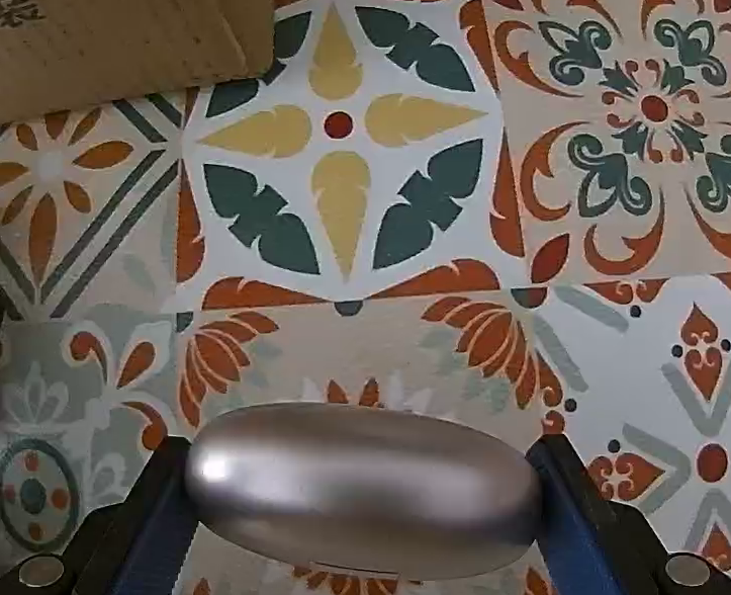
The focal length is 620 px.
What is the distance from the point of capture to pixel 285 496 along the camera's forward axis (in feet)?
0.312

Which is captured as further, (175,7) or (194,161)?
(194,161)

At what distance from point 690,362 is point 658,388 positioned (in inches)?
0.44

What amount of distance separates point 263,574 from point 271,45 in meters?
0.139

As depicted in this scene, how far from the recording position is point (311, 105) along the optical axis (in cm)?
16.9

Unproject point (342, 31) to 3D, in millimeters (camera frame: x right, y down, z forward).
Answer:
(-7, -79, 174)

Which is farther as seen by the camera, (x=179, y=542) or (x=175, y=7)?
(x=175, y=7)

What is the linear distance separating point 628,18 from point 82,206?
0.176 meters

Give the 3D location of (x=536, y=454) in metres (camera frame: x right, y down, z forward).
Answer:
(0.031, 0.029, 0.108)

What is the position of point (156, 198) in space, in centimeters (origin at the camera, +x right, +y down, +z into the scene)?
(-5.9, -2.8, 16.7)

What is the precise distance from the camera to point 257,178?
0.166 metres

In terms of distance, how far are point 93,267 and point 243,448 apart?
0.093 m

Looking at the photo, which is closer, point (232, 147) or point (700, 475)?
point (700, 475)

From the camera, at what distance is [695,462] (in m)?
0.139

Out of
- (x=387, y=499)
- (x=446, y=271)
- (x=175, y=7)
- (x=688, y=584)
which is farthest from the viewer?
(x=446, y=271)

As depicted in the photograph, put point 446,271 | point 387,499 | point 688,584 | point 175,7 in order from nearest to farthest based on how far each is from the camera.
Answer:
point 688,584
point 387,499
point 175,7
point 446,271

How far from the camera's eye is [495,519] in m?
0.094

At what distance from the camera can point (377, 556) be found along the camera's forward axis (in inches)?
3.77

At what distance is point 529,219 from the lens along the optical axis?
6.17 inches

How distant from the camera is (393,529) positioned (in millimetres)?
94

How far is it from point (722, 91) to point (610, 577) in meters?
0.152

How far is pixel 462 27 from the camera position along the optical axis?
17.2cm

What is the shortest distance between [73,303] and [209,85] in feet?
0.239
